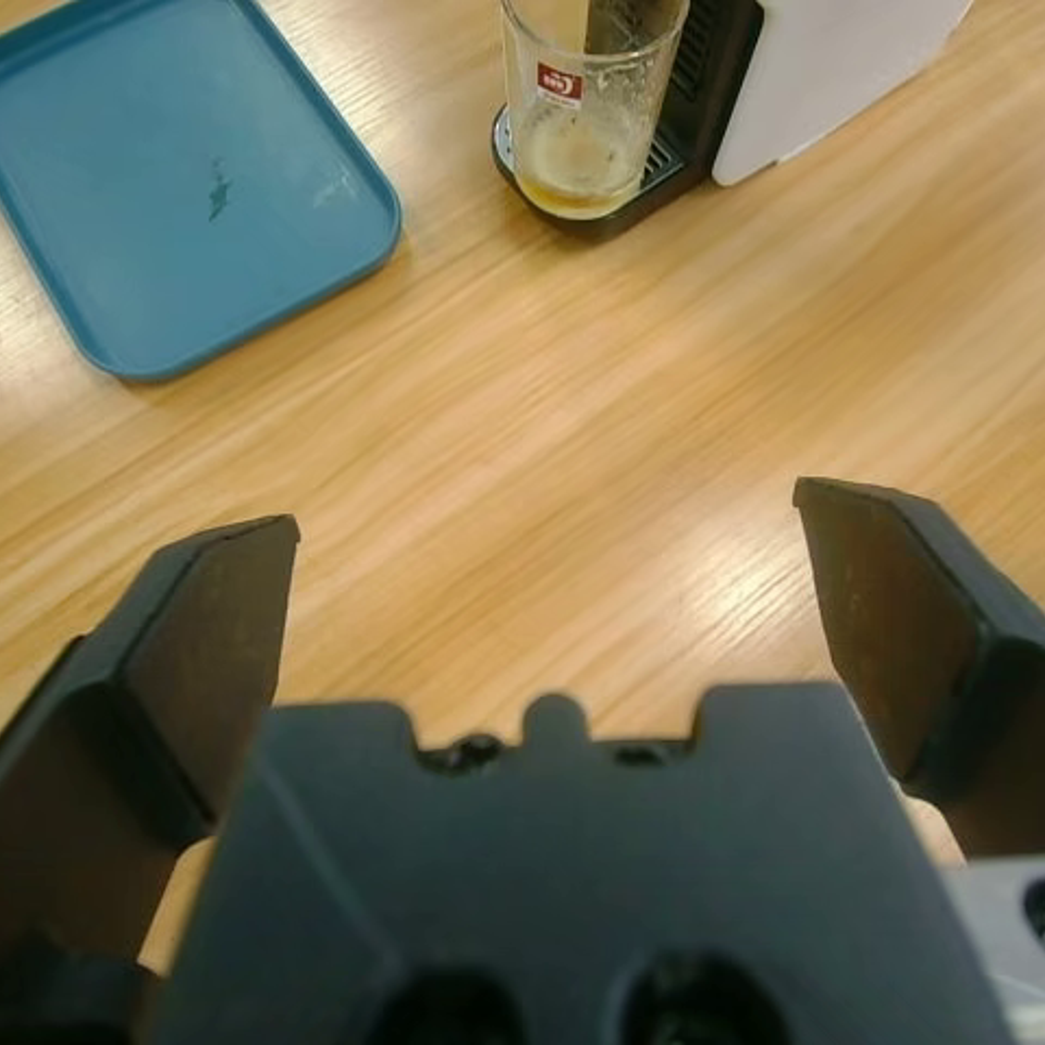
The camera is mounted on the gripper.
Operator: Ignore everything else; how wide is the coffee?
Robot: 0.057 m
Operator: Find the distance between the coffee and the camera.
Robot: 0.285 m
